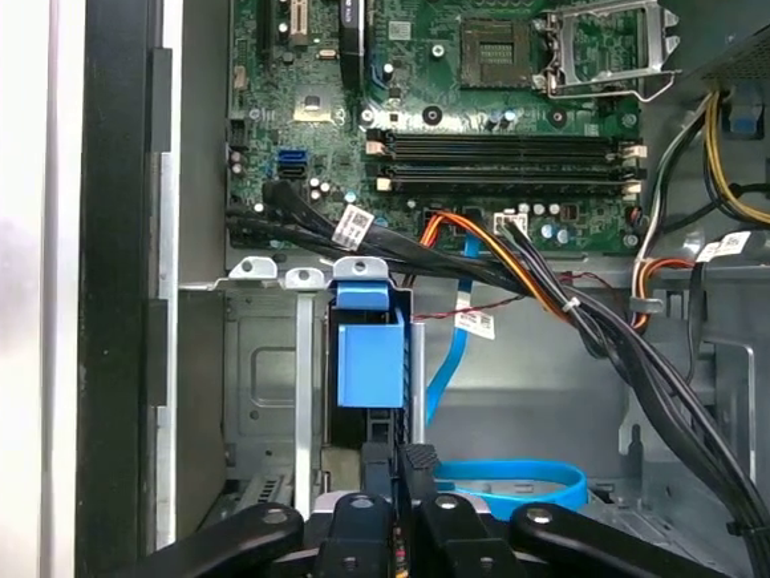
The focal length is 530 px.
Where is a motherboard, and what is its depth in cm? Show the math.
Pixel: (404, 69)
Endpoints: (231, 96), (636, 96)
Size in the image = 636 - 231 = 405 px
True size ~ 24.0 cm
Distance = focal length * true size / size in the image = 530 * 24.0 / 405 = 31.4 cm
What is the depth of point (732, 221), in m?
0.32
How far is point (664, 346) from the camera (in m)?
0.27
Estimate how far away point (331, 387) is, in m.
0.17
